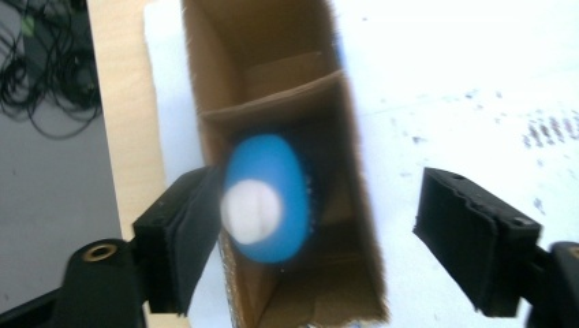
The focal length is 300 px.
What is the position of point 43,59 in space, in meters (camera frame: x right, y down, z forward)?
(-0.973, -0.414, 1.160)

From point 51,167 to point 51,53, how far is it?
0.446m

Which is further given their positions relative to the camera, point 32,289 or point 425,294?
point 32,289

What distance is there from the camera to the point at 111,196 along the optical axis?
110.0 centimetres

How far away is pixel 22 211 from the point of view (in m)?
1.154

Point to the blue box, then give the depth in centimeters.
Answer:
[342, 205], 34.0 centimeters

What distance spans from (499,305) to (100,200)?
128.9cm

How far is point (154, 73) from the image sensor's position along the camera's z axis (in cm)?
38.8

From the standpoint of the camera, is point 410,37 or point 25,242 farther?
point 25,242

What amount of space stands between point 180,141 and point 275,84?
0.140 meters

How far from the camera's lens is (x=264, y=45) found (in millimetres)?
321

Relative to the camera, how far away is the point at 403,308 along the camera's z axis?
326mm

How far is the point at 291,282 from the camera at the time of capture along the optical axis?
11.72 inches

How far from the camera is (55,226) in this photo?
112.8 cm

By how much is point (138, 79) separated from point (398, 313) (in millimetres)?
436

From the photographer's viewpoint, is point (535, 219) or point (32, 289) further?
point (32, 289)

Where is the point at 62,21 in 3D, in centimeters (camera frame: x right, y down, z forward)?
(-89.3, -56.2, 115.4)

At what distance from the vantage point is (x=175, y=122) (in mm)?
380

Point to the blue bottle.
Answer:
(265,198)
